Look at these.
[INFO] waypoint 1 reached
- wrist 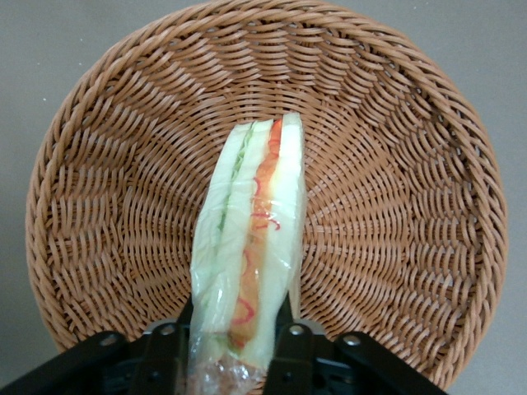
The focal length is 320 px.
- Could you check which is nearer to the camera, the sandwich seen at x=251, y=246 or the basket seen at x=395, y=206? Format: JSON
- {"answer": "sandwich"}
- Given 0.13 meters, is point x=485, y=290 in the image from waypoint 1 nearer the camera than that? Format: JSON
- {"answer": false}
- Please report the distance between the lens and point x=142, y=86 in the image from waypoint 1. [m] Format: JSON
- {"answer_m": 0.203}
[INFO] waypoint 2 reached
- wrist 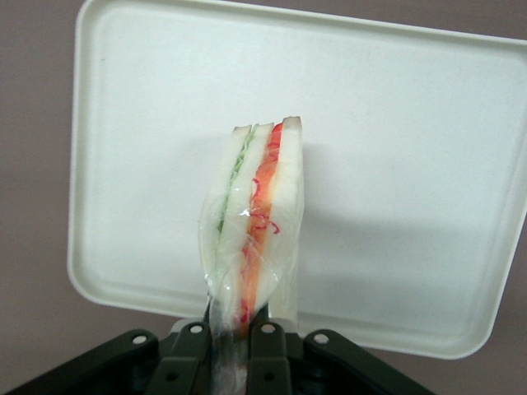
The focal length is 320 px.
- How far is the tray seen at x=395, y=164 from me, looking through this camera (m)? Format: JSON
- {"answer_m": 0.268}
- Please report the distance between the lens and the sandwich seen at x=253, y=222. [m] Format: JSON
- {"answer_m": 0.132}
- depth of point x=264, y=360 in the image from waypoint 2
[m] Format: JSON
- {"answer_m": 0.093}
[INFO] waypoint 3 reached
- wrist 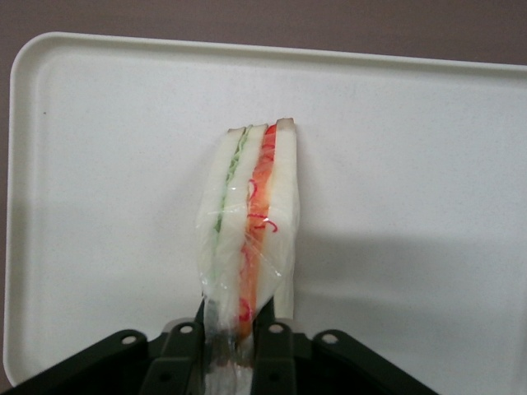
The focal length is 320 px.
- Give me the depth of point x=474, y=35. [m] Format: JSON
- {"answer_m": 0.203}
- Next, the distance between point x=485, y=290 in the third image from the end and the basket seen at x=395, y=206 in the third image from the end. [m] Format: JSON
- {"answer_m": 0.075}
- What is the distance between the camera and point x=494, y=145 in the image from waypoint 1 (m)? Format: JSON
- {"answer_m": 0.241}
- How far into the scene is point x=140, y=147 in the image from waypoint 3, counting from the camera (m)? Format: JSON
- {"answer_m": 0.225}
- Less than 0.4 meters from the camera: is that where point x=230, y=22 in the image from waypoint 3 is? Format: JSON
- {"answer": true}
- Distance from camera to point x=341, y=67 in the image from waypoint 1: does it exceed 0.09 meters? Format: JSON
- {"answer": true}
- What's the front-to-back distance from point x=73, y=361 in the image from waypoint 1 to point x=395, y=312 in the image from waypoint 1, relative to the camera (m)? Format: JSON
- {"answer_m": 0.136}
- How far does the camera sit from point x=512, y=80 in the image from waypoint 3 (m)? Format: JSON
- {"answer_m": 0.203}
